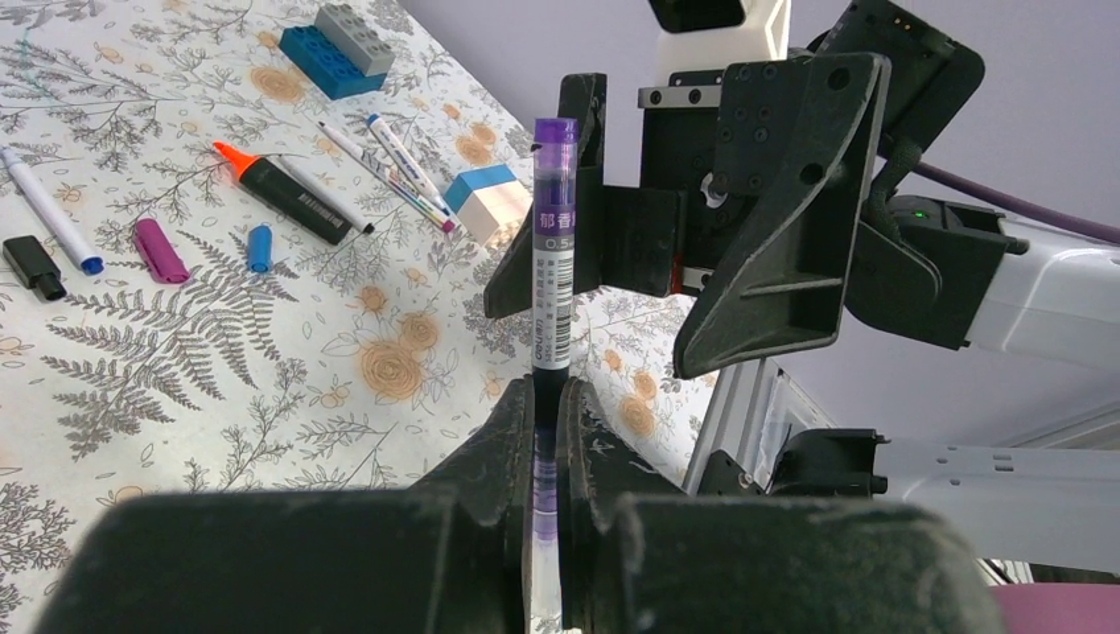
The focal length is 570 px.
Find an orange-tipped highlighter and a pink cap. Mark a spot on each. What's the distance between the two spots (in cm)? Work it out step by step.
Orange-tipped highlighter: pixel (262, 177), depth ≈ 37.7 cm
Pink cap: pixel (157, 251), depth ≈ 31.5 cm
Difference in the image plane ≈ 6.3 cm
Depth difference = 37.7 - 31.5 = 6.2 cm
Distance = √(difference in the image plane² + depth difference²) = √(6.3² + 6.2²) = 8.8 cm
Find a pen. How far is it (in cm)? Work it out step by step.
Pixel: (297, 172)
Opposite edges: (278, 156), (372, 232)
Size in pixels = √((372 - 278)² + (232 - 156)²) = 121 px
Physical size ≈ 8.8 cm
Depth = focal length · physical size / size in pixels = 570 · 8.8 / 121 = 41.5 cm
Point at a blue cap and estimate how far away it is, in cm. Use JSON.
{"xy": [262, 234], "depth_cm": 36.0}
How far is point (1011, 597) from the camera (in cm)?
61.2
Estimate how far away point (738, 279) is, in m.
0.18
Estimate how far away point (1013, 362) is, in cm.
60.0
